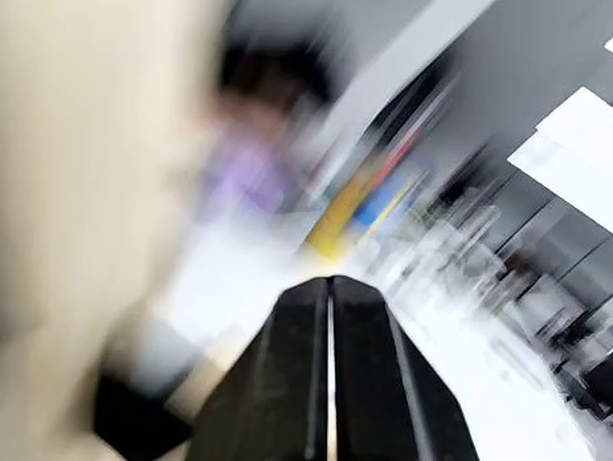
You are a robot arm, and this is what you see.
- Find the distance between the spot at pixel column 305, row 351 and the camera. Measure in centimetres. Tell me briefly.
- About 6.5 cm from the camera.
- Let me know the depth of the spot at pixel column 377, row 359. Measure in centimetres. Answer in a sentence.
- The camera is 6.3 cm from the spot at pixel column 377, row 359.
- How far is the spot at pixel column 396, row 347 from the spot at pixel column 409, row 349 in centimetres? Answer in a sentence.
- It comes to 0.2 cm.
